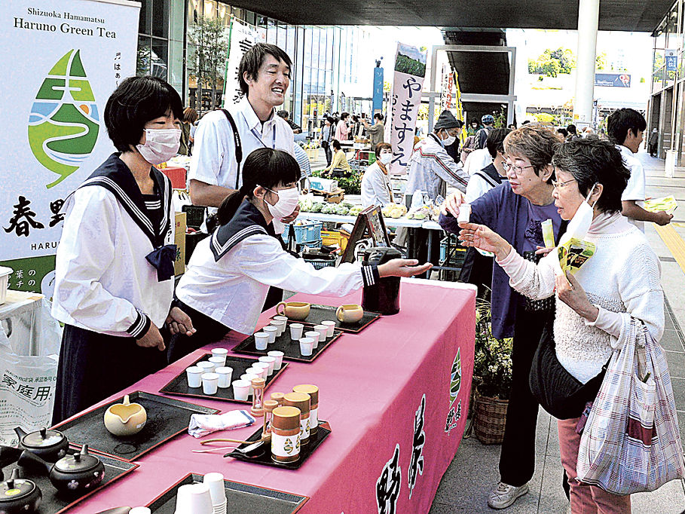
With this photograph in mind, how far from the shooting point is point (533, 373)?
7.83 ft

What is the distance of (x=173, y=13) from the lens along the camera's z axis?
20819mm

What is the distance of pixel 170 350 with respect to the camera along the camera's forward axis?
238cm

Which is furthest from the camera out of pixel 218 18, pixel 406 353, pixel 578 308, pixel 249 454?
pixel 218 18

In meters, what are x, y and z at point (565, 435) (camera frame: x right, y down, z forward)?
(0.73, 0.59, 2.38)

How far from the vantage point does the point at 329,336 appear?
2574mm

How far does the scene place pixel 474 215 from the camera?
3152 millimetres

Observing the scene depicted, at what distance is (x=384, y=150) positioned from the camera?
8.59 meters

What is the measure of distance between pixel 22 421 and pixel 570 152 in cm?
223

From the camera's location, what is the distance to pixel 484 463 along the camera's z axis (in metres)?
3.48

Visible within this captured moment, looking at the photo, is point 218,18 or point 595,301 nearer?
point 595,301

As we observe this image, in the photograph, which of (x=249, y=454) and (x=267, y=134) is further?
(x=267, y=134)

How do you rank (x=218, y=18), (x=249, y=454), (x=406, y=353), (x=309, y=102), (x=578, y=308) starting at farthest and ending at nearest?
(x=309, y=102) > (x=218, y=18) > (x=406, y=353) > (x=578, y=308) > (x=249, y=454)

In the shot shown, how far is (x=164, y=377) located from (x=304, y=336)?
570 millimetres

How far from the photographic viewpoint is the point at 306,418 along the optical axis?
65.4 inches

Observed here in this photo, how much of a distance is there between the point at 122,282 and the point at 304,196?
6.00 m

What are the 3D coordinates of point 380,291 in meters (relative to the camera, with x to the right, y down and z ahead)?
(0.16, 0.14, 2.98)

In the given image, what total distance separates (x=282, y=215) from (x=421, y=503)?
1.17m

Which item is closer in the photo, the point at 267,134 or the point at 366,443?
the point at 366,443

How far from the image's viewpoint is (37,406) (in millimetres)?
2771

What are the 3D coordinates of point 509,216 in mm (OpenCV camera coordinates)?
(711, -172, 3089)

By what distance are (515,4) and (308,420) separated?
22.2m

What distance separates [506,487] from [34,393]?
77.0 inches
